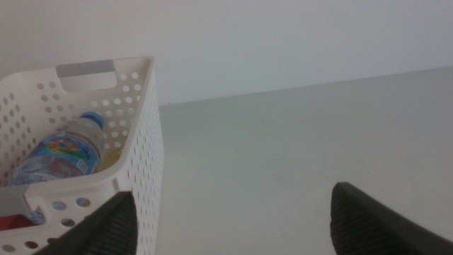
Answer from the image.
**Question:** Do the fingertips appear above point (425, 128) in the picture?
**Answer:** No

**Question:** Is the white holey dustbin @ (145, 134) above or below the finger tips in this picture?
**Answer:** Above

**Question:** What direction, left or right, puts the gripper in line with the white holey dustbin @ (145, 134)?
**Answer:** Left

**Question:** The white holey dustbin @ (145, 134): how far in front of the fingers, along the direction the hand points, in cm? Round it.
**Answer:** 18 cm

